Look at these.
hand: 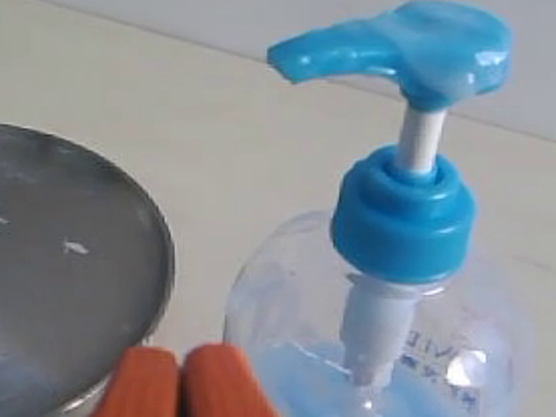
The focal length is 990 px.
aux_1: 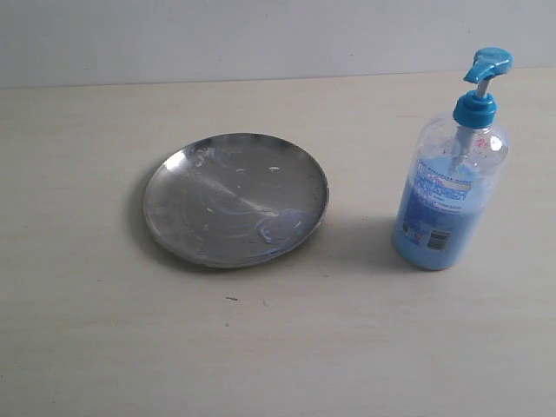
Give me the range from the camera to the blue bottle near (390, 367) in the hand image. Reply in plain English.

It's about 0.270 m away.

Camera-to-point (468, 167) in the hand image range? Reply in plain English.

Looks like 0.671 m.

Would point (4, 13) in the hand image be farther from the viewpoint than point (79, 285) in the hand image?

Yep.

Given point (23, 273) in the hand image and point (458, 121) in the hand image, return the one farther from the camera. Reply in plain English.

Point (458, 121) in the hand image sits farther back.

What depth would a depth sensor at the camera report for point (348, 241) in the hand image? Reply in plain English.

It's about 0.262 m away.

